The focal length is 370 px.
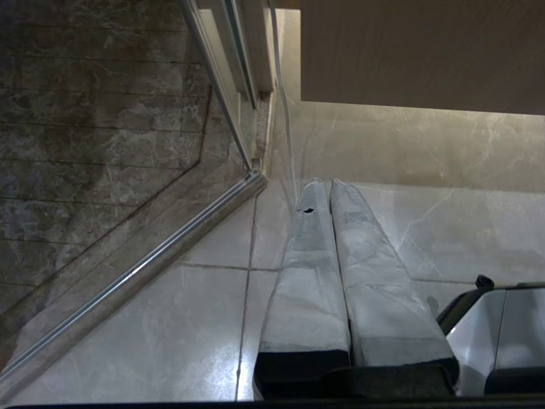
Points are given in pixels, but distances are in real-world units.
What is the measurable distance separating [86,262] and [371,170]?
0.499 meters

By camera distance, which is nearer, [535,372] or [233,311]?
[535,372]

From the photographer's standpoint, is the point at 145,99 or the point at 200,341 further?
the point at 145,99

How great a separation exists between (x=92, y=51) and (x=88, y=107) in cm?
11.8

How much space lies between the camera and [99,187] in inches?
25.25

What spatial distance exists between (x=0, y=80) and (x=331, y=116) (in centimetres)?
61.2

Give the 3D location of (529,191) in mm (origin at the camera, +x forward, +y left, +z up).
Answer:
(615, -449, 22)

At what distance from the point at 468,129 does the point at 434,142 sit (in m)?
0.068

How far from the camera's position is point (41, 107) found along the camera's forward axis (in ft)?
2.261

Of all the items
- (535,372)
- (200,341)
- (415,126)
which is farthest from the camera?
(415,126)

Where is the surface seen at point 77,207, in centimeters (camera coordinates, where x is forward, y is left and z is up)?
(63.1, 32.5, -0.5)

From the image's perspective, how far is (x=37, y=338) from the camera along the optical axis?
1.865 ft

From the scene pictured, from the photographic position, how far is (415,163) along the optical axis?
0.644 meters

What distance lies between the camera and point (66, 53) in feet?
2.367

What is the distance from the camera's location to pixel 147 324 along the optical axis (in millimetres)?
591

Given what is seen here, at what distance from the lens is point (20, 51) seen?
2.381 ft

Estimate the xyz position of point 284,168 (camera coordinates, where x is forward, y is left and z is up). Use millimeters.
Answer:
(656, -21, 64)

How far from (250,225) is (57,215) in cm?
31.9

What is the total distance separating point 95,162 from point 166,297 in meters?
0.267

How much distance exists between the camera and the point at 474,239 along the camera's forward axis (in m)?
0.601

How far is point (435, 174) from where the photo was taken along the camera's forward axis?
63.6cm

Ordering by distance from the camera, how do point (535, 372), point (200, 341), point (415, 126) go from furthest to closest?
point (415, 126) > point (200, 341) > point (535, 372)

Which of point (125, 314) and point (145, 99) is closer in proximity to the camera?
point (125, 314)
